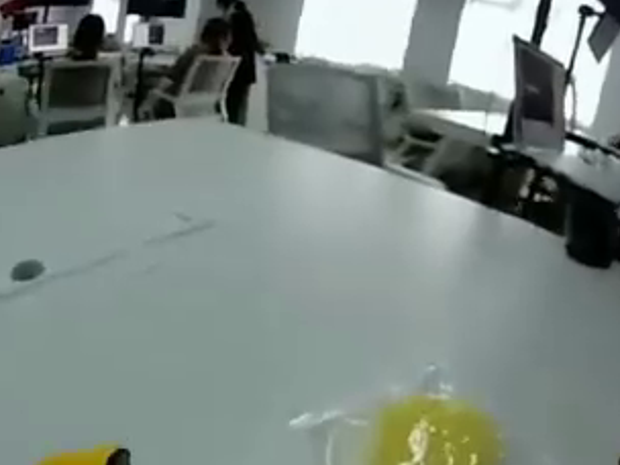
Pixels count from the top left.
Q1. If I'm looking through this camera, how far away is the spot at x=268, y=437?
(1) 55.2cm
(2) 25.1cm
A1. 2

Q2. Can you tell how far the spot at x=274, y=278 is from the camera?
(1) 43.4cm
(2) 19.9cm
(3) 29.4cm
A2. 1

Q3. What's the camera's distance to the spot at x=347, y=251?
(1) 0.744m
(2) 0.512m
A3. 2

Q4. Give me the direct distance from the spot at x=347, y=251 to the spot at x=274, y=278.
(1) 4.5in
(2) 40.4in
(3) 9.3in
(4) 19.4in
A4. 1

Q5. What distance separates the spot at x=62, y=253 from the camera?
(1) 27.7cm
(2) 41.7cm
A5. 2

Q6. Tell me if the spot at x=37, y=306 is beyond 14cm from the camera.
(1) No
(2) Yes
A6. 2

